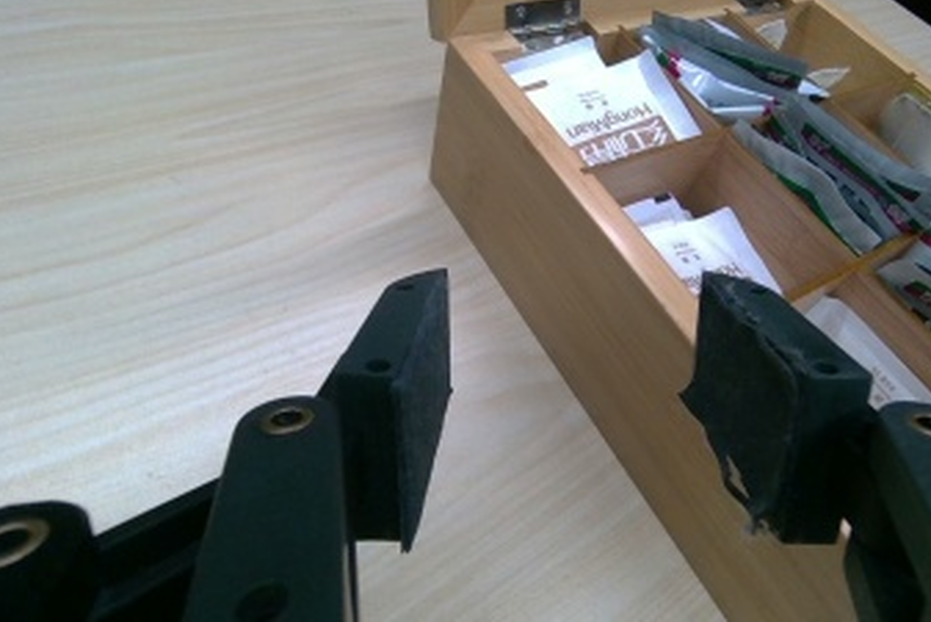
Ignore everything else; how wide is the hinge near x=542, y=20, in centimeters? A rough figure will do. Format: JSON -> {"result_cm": 2}
